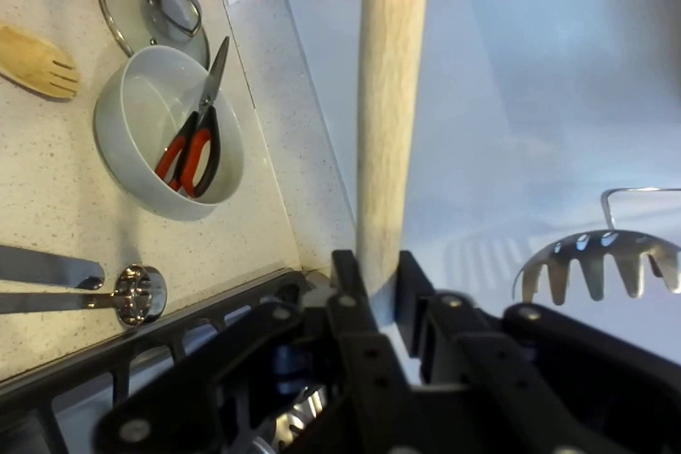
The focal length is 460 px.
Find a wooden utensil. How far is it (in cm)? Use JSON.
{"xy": [391, 27], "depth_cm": 12.0}
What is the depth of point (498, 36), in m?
0.565
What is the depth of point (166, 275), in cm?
49.7
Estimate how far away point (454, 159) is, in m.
0.605
